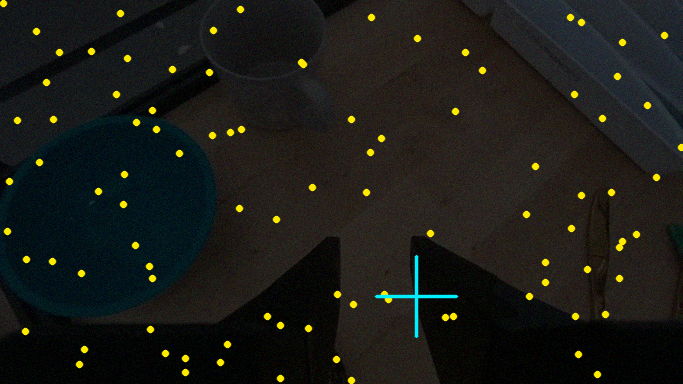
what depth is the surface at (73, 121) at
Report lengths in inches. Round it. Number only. 52
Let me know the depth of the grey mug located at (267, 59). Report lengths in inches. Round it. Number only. 14
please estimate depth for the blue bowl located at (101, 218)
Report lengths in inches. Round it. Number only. 12
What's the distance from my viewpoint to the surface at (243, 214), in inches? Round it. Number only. 13
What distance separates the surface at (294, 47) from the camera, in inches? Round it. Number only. 14
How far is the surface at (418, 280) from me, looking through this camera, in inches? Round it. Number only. 4
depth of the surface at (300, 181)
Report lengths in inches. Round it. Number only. 13
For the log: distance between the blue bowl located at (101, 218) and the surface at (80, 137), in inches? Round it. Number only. 3
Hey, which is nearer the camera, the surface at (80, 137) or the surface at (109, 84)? surface at (80, 137)
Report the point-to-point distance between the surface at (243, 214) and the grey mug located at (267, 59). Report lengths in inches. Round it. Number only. 7
